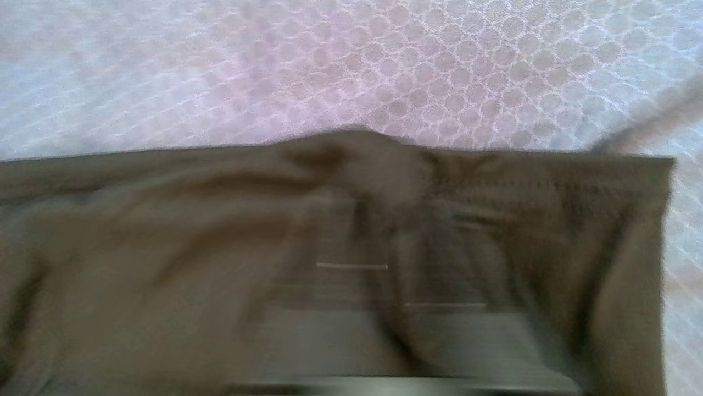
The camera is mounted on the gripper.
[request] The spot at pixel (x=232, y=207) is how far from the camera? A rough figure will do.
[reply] 0.17 metres
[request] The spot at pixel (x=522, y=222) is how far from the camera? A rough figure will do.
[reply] 0.15 metres
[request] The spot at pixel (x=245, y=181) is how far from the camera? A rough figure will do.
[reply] 0.17 metres
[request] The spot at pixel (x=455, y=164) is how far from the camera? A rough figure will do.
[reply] 0.15 metres
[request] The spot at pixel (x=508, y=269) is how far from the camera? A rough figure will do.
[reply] 0.15 metres
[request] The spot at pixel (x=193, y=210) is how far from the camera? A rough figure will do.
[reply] 0.17 metres
